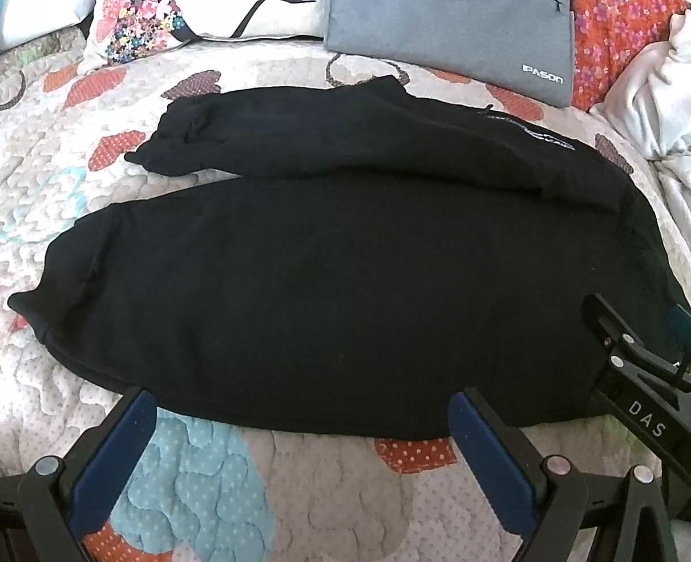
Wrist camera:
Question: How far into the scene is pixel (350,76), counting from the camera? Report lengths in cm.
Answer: Approximately 35.4 centimetres

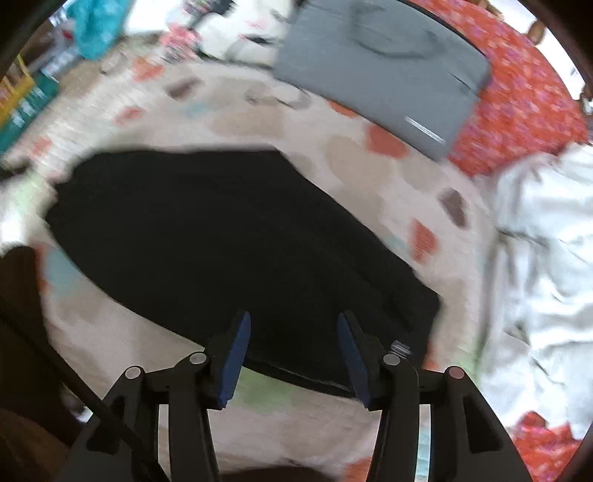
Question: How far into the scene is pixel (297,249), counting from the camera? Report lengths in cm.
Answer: Approximately 22.7 centimetres

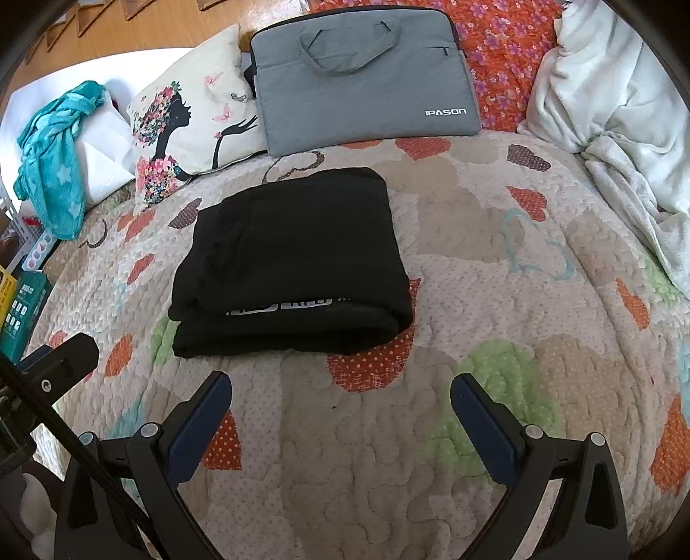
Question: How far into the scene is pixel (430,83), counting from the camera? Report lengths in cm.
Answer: Approximately 31.9 centimetres

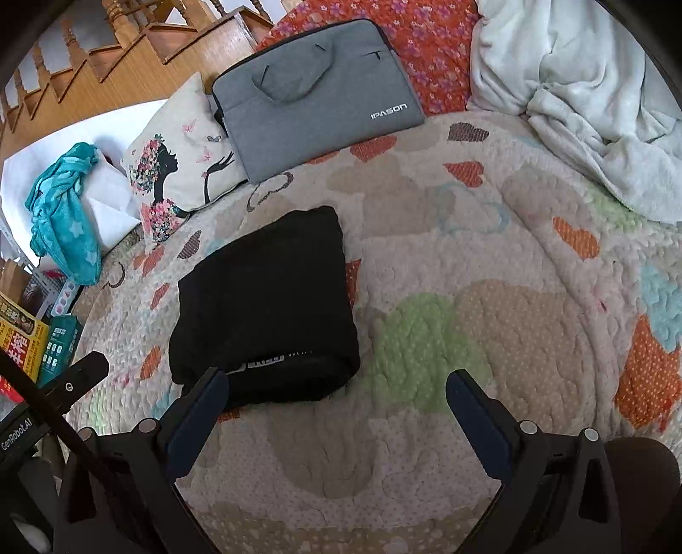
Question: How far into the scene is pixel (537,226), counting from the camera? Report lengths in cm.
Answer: Approximately 19.6 centimetres

